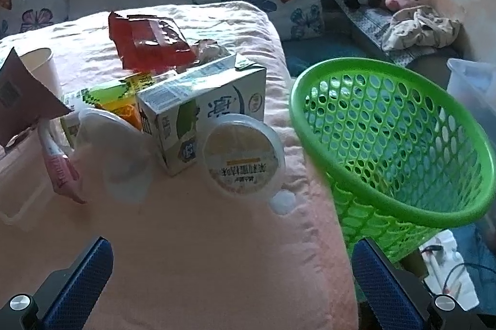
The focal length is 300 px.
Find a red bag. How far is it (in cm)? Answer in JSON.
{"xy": [148, 38], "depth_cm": 29.8}
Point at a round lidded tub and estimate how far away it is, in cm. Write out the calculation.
Position in the image: (242, 158)
Endpoints: (234, 195), (247, 115)
Apparent size = √((247 - 234)² + (195 - 115)²) = 81 px
Real size ≈ 6.1 cm
Distance from the camera = focal length × real size / apparent size = 300 × 6.1 / 81 = 22.6 cm
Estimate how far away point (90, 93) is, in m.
0.261
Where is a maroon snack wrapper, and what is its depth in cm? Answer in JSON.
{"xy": [13, 101], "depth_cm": 20.4}
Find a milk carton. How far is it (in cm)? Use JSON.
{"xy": [201, 115], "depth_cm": 22.6}
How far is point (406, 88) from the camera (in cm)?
37.4
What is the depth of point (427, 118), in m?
0.366
